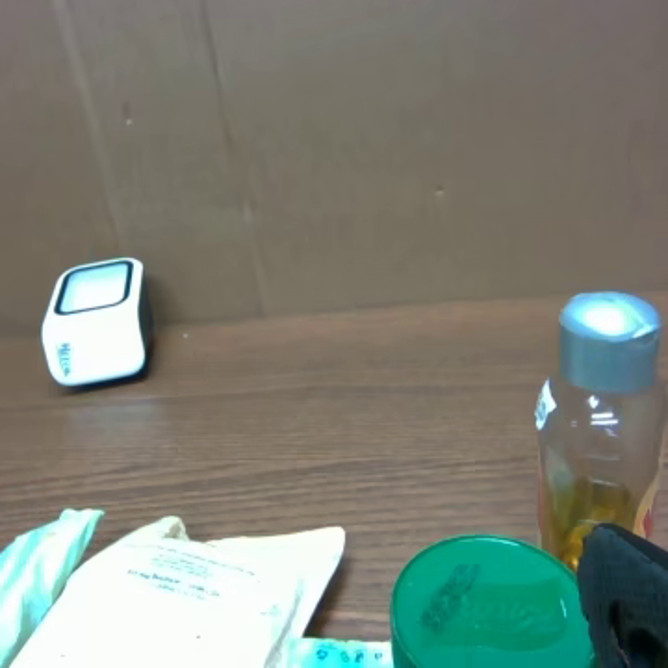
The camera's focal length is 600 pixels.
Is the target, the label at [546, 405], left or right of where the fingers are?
Going by the photo, right.
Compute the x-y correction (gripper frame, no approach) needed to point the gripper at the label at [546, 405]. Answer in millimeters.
Aligning the claw with the label at [546, 405] in gripper coordinates takes 93 millimeters right and 46 millimeters down.
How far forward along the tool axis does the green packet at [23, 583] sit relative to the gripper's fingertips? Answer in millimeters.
Around 147 millimeters to go.
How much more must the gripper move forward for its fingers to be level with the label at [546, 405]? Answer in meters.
0.119 meters more.
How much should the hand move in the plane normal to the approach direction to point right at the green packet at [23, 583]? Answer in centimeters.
It's 13.6 centimeters left and 16.8 centimeters down in the gripper's frame.
